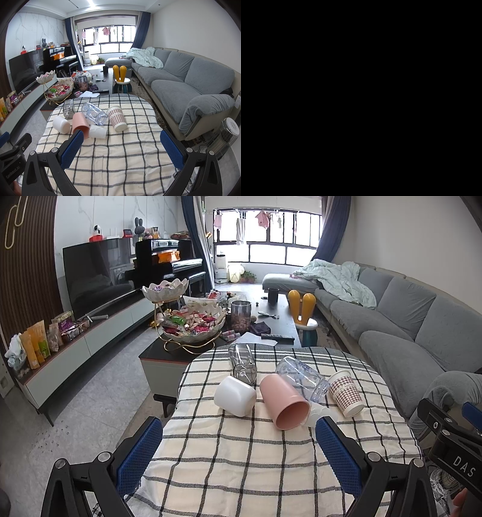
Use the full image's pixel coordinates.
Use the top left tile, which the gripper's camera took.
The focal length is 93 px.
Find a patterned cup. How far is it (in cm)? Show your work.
Position in the image: (117, 117)
Opposite edges: (112, 106), (122, 130)
Size in the image = sqrt((122 - 112)**2 + (130 - 106)**2) = 26 px
Physical size ~ 11.0 cm
Depth = focal length * physical size / size in the image = 93 * 11.0 / 26 = 39.3 cm
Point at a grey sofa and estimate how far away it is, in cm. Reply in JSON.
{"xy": [188, 84], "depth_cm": 108.5}
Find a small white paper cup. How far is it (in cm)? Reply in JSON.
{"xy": [98, 131], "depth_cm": 32.3}
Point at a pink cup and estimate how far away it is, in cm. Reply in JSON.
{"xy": [80, 124], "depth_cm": 30.5}
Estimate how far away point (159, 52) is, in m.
2.030
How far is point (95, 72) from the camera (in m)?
1.492
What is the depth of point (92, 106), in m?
0.398
